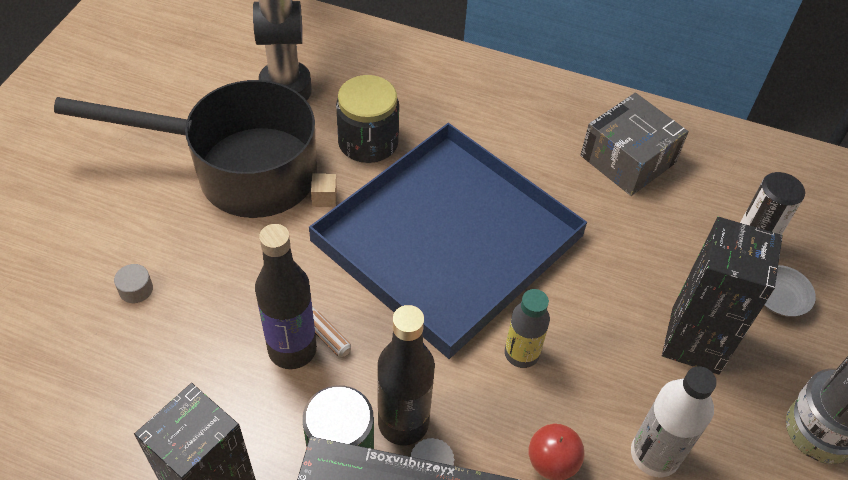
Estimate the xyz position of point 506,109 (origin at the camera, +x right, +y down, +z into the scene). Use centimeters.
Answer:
(12.5, -19.7, 135.6)

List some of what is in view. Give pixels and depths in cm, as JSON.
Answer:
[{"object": "block", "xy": [324, 190], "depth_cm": 120.8}, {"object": "screwdriver", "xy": [330, 335], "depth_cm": 109.0}]

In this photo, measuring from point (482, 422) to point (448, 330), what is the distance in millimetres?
128

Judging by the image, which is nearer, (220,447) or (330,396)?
(220,447)

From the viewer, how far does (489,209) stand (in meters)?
1.237

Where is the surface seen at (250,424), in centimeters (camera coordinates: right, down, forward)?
(-20.1, 21.4, 103.9)

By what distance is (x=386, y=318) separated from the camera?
113.1cm

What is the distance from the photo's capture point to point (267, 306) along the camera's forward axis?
3.196 feet

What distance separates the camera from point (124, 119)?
117.3 centimetres

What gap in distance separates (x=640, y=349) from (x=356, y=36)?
679mm

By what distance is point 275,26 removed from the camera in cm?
122.5

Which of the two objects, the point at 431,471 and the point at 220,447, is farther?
the point at 220,447

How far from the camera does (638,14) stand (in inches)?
87.60

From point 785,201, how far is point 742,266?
7.32 inches

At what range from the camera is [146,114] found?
1.179 m

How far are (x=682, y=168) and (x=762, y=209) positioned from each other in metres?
0.195

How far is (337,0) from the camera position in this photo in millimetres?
2790

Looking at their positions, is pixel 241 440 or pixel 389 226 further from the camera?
pixel 389 226
